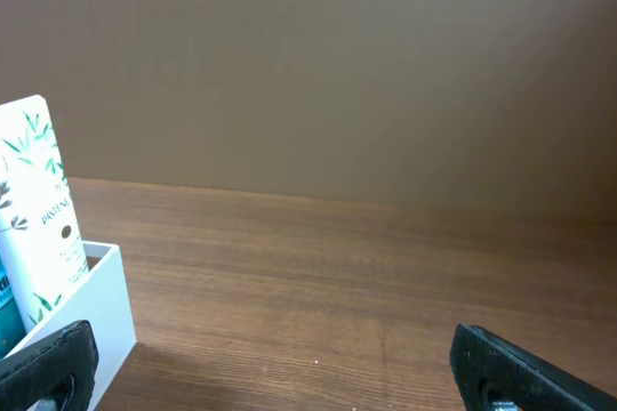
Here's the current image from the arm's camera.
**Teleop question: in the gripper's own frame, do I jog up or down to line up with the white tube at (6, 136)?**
up

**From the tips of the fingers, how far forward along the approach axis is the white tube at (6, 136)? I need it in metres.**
0.130 m

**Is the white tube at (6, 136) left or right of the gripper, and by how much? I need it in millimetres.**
left by 156 mm

